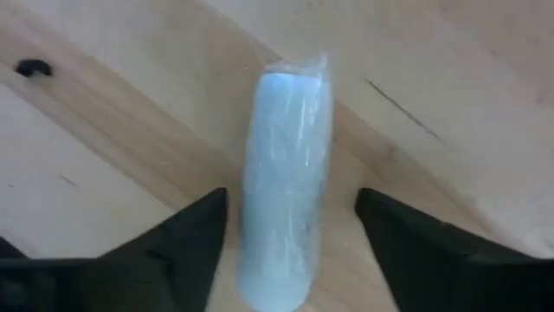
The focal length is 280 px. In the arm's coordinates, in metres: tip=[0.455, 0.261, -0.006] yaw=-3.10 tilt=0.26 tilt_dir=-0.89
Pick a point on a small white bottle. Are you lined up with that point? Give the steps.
Small white bottle: at (286, 183)
Where the gripper would land: (302, 203)
Gap right in the image: about -0.003 m
Gap up in the image: about 0.012 m
Image right, in the arm's axes = (cos(yaw), sin(yaw)) = (cos(-3.10), sin(-3.10)) = (-0.999, -0.042)
Image up, in the arm's axes = (-sin(yaw), cos(yaw)) = (0.042, -0.999)
Move = gap right * image right + gap up * image up = -0.003 * (-0.999, -0.042) + 0.012 * (0.042, -0.999) = (0.004, -0.012) m
Goal = tip + move = (0.455, 0.261) + (0.004, -0.012) = (0.459, 0.249) m
Distance to move = sqrt(0.004^2 + (-0.012)^2) = 0.013 m
Lined up (within 0.02 m)? 0.013 < 0.02, so yes
